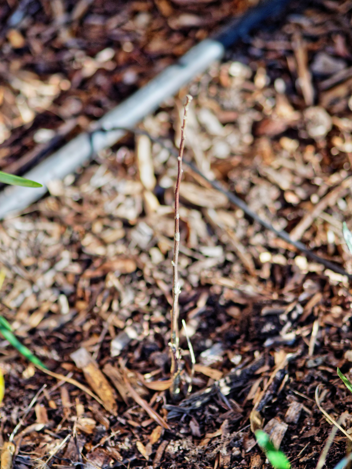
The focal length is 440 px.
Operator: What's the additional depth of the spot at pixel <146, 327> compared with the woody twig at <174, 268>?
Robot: Approximately 5.0 inches
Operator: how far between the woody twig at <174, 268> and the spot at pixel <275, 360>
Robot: Approximately 6.4 inches
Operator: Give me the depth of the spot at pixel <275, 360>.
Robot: Approximately 17.0 inches
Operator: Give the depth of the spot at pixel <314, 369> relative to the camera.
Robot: Approximately 16.6 inches
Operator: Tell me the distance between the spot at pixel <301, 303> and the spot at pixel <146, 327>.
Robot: Approximately 6.7 inches
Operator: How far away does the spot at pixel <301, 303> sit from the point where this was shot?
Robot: Approximately 18.4 inches
